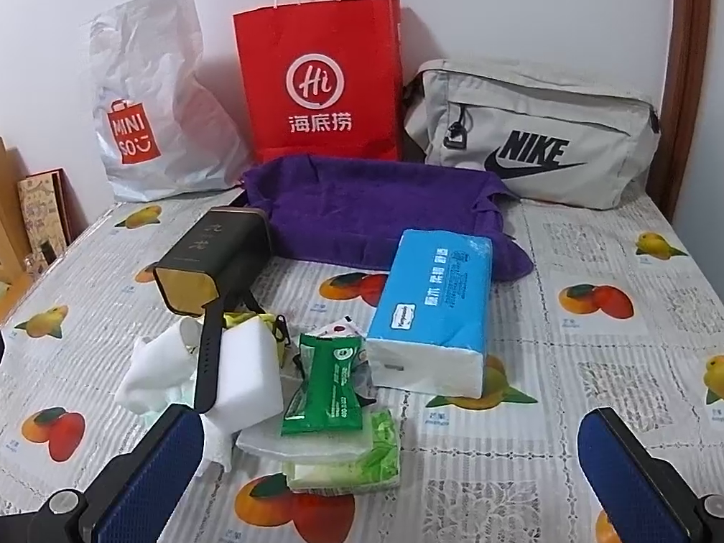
### Should the robot plan a narrower path for the white sponge block @ 248,397 than for the blue tissue pack @ 427,330?
yes

### To separate the white sponge block @ 248,397 from the grey Nike pouch @ 567,138 by inserting the gripper between them, on which side of the grey Nike pouch @ 567,138 does it enter in the image, right or left?
left

### If the grey Nike pouch @ 567,138 were knocked directly away from the white sponge block @ 248,397, would it slide toward the right or left edge of the picture?
right

### Would the green packet @ 328,404 need a longer hook than the grey Nike pouch @ 567,138 to pull it in to the camera?
no

